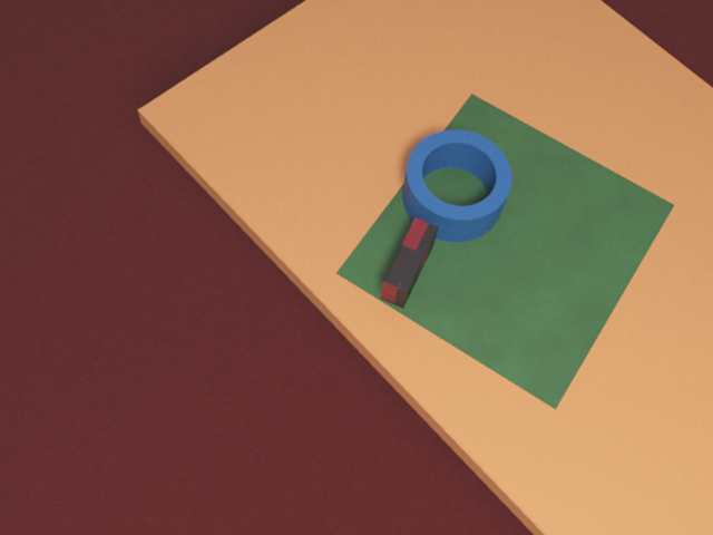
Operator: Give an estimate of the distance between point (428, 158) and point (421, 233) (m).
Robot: 0.091 metres.
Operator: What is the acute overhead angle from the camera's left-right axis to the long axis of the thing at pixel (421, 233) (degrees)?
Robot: 65°.
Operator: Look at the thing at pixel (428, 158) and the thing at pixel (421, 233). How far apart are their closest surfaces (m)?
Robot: 0.009 metres.
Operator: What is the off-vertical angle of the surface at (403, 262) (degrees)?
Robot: 90°.
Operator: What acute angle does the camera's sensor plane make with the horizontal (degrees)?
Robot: 26°.
